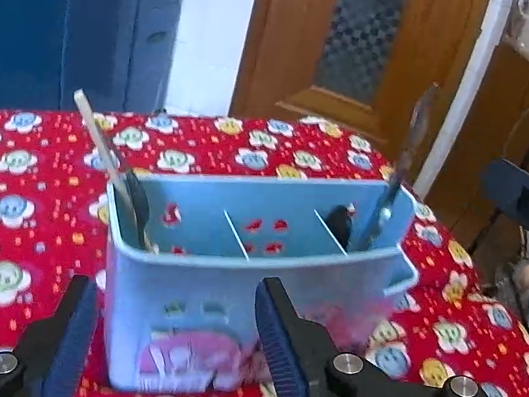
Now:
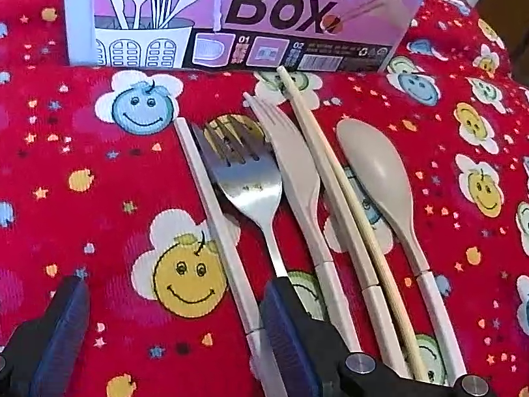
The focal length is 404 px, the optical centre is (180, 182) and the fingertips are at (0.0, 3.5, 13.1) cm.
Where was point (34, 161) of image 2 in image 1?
out of view
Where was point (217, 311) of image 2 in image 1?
out of view
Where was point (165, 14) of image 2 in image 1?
[196, 368]
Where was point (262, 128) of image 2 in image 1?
out of view
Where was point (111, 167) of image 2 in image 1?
out of view
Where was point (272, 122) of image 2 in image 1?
out of view
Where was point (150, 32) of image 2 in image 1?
[182, 376]
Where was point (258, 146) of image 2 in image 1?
out of view
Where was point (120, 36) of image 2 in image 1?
[159, 379]
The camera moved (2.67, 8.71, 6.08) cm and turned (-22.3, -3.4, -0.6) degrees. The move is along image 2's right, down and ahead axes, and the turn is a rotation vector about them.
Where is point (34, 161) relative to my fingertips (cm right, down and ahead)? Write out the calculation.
In image 1: out of view, so can't triangulate
Estimated depth ≈ 14.7 cm
Right of the camera ≈ -5.6 cm
Down from the camera ≈ -0.8 cm
Offset = (right, down, depth) - fingertips = (-5.6, -0.8, 14.7) - (0.0, 3.5, 13.1) = (-5.6, -4.3, 1.6) cm
Between the fingers? no
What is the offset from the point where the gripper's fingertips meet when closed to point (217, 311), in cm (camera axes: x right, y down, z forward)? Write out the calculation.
In image 1: out of view, so can't triangulate
Estimated depth ≈ 12.6 cm
Right of the camera ≈ 1.2 cm
Down from the camera ≈ 4.2 cm
Offset = (right, down, depth) - fingertips = (1.2, 4.2, 12.6) - (0.0, 3.5, 13.1) = (1.2, 0.7, -0.5) cm
Between the fingers? yes
